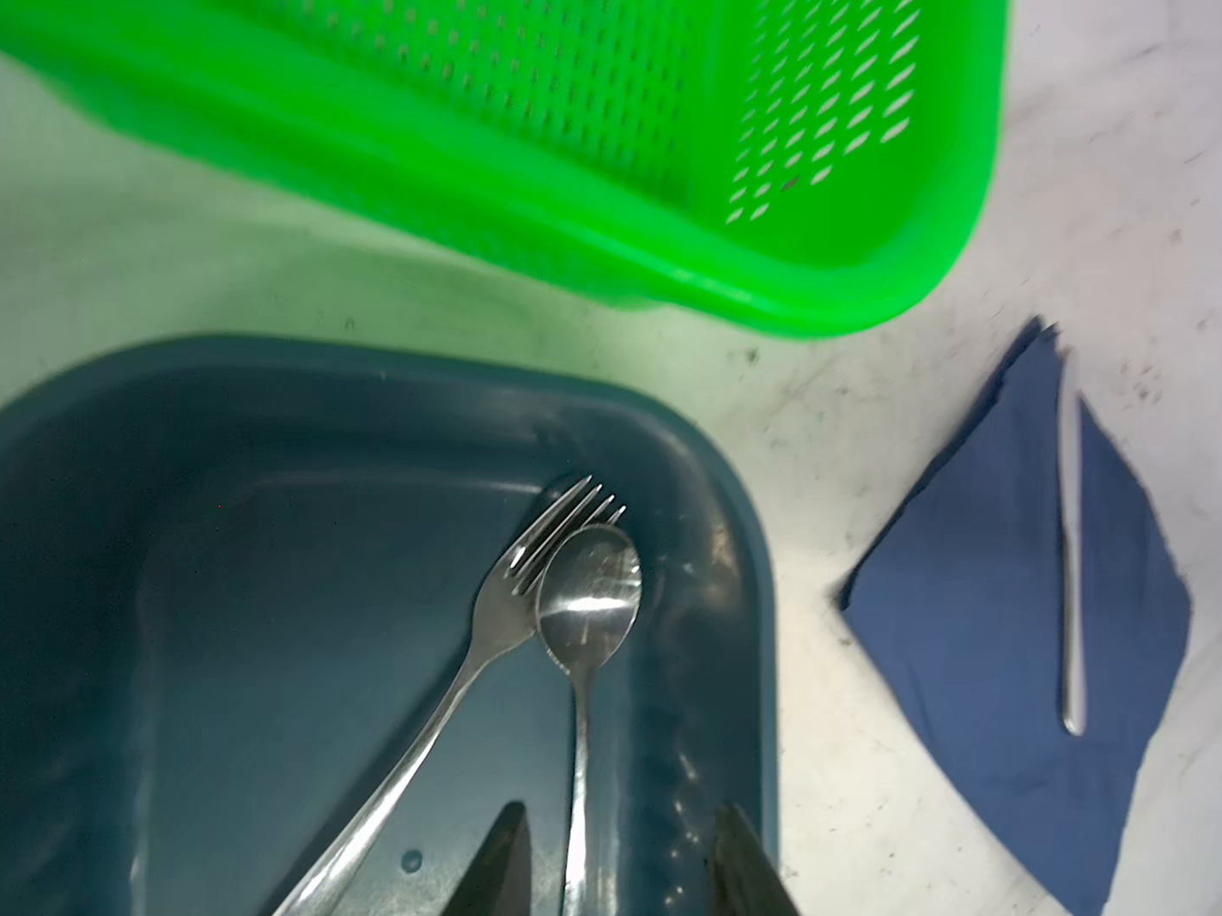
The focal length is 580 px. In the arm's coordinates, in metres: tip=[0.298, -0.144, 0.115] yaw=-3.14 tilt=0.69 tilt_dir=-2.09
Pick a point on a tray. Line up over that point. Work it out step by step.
Tray: pixel (174, 668)
Going straight down, the gripper lands at: (504, 717)
Gap right in the image ≈ -0.085 m
Gap up in the image ≈ 0.018 m
Image right, in the arm's axes = (cos(yaw), sin(yaw)) = (cos(-3.14), sin(-3.14)) = (-1.000, -0.002)
Image up, in the arm's axes = (-sin(yaw), cos(yaw)) = (0.002, -1.000)
Move = gap right × image right + gap up × image up = -0.085 × (-1.000, -0.002) + 0.018 × (0.002, -1.000) = (0.085, -0.018) m
Target = tip + move = (0.298, -0.144) + (0.085, -0.018) = (0.383, -0.162) m
Distance to move = √(0.085² + (-0.018)²) = 0.087 m
Lined up before the move (within 0.02 m)? 0.087 ≥ 0.02, so no
